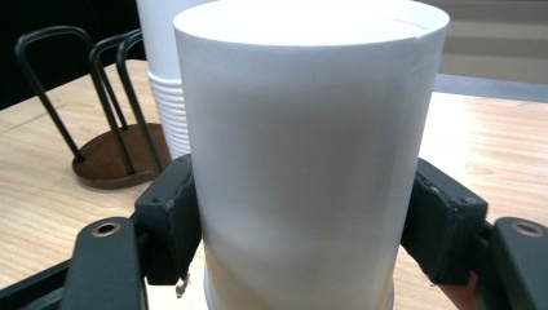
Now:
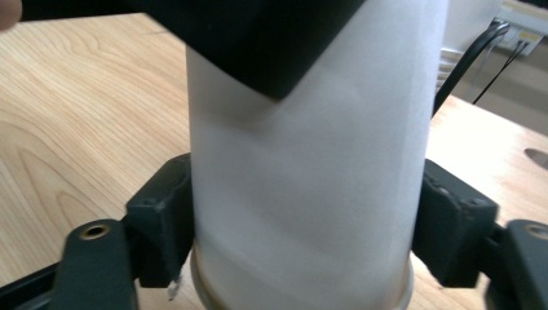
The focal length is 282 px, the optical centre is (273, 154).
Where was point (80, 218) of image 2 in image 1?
out of view
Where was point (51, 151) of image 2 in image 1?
out of view
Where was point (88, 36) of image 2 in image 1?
out of view
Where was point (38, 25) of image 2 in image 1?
out of view
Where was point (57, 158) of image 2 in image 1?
out of view
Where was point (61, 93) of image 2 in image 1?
out of view
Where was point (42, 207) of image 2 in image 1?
out of view
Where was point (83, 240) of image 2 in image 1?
on the gripper
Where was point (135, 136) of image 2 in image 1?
out of view
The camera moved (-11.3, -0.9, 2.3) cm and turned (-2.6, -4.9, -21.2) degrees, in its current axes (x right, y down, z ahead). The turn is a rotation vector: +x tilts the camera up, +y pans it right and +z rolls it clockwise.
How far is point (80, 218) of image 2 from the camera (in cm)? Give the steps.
Same point in image 1: out of view, so can't triangulate
Depth ≈ 15.6 cm
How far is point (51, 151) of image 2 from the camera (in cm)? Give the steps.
Same point in image 1: out of view, so can't triangulate
Depth ≈ 18.6 cm
